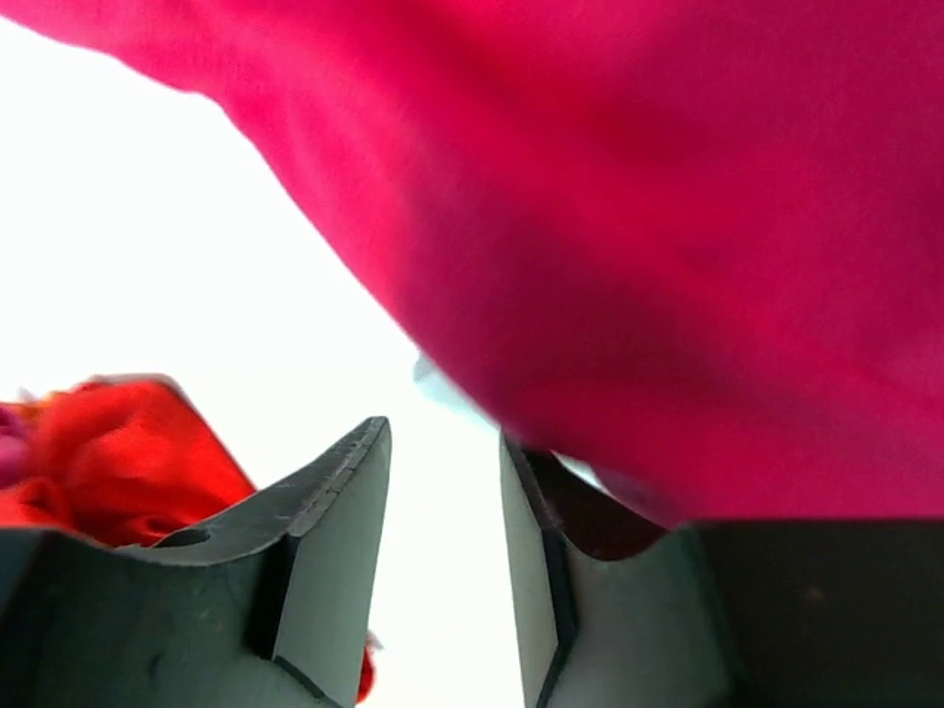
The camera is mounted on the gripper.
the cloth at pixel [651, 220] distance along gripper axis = 9 millimetres
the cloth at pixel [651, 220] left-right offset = right by 41 millimetres
